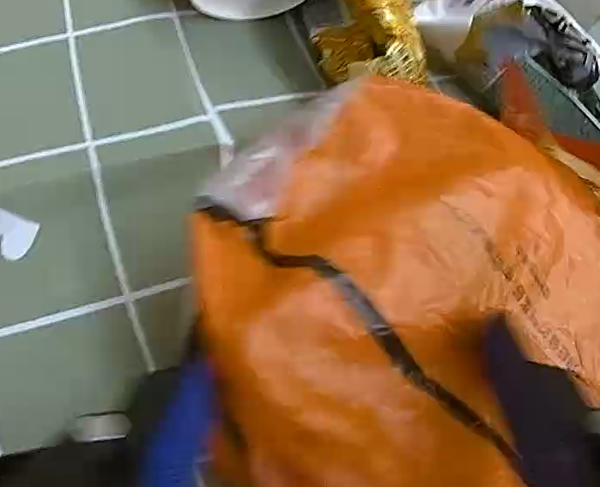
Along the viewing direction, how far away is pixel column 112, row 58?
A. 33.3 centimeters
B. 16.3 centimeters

B. 16.3 centimeters

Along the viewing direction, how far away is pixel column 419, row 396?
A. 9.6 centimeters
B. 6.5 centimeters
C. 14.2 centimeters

A. 9.6 centimeters

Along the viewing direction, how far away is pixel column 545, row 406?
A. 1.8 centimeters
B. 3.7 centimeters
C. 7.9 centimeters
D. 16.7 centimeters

C. 7.9 centimeters

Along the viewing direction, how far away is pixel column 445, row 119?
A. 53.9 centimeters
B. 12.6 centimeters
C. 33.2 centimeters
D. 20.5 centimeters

B. 12.6 centimeters

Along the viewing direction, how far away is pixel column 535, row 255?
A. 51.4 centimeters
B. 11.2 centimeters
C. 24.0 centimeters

B. 11.2 centimeters

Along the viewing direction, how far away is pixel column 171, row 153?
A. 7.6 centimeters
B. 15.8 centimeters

B. 15.8 centimeters

